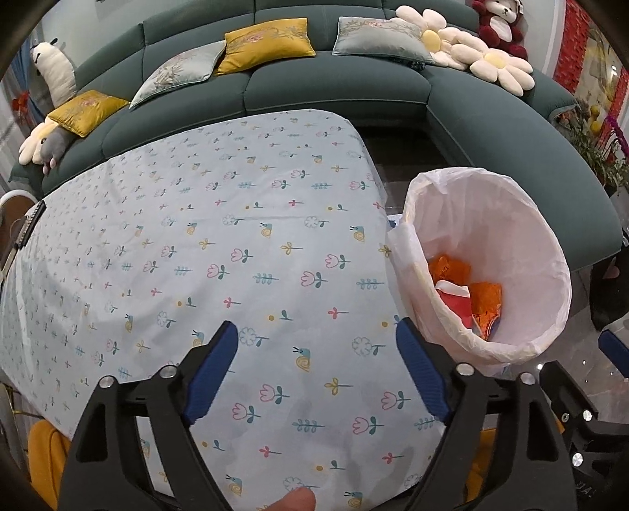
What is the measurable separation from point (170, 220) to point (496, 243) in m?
0.486

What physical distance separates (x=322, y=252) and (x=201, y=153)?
28.9cm

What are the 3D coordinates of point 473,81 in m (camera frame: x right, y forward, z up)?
(0.700, 0.688, 0.773)

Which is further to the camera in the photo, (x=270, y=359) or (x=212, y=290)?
(x=212, y=290)

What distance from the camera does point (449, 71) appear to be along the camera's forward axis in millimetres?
745

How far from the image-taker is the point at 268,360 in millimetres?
185

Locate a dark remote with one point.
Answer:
(29, 225)

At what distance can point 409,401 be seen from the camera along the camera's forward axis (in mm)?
159

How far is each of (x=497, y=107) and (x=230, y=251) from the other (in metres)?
0.948

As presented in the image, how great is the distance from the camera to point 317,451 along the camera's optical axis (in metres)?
0.143

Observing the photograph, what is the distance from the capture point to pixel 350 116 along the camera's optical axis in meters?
0.786

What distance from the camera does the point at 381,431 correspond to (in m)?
0.148

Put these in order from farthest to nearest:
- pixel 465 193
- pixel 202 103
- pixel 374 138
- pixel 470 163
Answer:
pixel 374 138 > pixel 202 103 > pixel 470 163 > pixel 465 193

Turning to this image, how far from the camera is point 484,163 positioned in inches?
19.29

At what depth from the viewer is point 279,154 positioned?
33.0 centimetres

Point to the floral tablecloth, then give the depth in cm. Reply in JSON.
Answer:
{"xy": [196, 243], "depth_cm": 25.2}

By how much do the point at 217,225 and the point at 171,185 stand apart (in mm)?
140

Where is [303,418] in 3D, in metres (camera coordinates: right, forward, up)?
(-0.009, 0.158, -0.128)

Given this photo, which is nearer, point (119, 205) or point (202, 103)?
point (119, 205)
